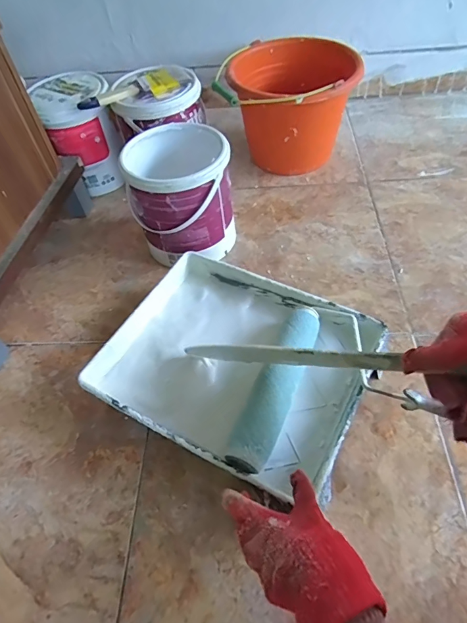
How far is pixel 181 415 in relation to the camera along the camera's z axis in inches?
21.74

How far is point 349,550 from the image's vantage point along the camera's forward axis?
0.362 meters

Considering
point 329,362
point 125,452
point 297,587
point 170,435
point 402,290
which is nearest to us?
point 297,587

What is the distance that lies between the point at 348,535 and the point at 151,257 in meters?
0.578

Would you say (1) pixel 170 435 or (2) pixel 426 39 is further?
(2) pixel 426 39

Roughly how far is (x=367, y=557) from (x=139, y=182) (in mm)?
591

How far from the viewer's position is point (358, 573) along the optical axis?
1.127 feet

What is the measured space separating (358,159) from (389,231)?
0.246 m

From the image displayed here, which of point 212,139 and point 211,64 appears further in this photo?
point 211,64

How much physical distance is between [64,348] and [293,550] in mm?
493

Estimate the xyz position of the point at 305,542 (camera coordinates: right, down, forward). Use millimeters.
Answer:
(63, 202, 355)

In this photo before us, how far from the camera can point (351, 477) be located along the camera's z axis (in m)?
0.519

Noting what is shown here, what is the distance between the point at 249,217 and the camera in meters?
0.846

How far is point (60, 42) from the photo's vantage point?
3.336 feet

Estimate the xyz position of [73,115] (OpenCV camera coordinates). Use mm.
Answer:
(-312, -383, 791)

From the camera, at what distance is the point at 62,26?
3.246 feet

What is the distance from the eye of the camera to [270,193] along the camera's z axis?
898 millimetres

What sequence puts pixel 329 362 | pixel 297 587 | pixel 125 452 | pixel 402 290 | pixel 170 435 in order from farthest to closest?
pixel 402 290 > pixel 125 452 > pixel 170 435 > pixel 329 362 > pixel 297 587

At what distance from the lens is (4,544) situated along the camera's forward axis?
19.80 inches

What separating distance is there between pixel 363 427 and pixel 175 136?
582 mm

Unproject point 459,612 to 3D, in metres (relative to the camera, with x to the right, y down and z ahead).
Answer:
(0.238, 0.316, 0.426)

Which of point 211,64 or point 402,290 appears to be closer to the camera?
point 402,290

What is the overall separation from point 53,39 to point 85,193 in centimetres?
45.2
